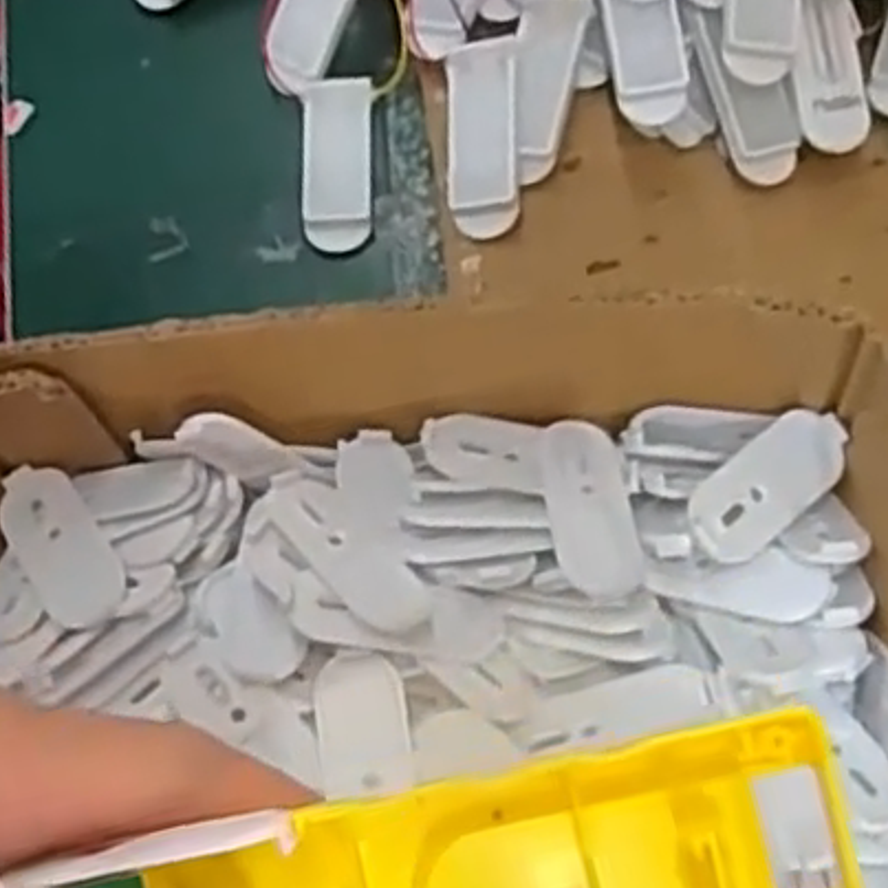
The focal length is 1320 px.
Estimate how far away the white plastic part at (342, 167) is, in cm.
40.6
